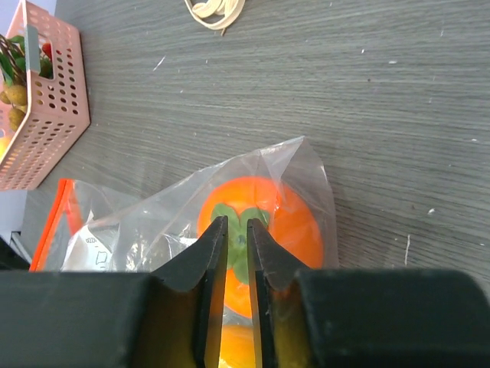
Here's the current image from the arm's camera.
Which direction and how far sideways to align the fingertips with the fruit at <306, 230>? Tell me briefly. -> Close to 4.0 cm right.
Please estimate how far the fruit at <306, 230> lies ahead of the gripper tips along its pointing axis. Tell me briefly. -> Around 0.9 cm to go.
